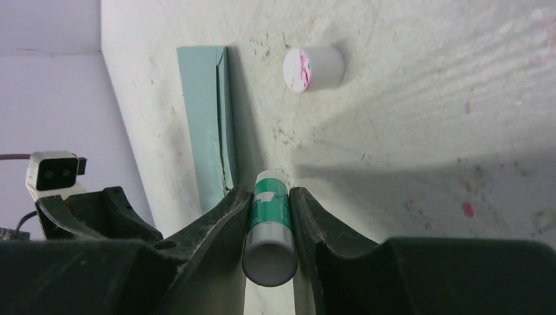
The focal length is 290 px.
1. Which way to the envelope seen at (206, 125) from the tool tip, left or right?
Left
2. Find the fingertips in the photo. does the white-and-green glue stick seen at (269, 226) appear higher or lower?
Lower
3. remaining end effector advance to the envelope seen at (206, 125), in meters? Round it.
0.13 meters
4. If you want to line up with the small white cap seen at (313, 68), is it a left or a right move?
Right
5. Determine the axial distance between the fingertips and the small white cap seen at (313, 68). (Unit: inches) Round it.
1 inch
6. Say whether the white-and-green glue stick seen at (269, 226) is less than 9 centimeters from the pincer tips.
Yep
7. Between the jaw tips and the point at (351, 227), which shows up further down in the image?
The point at (351, 227)
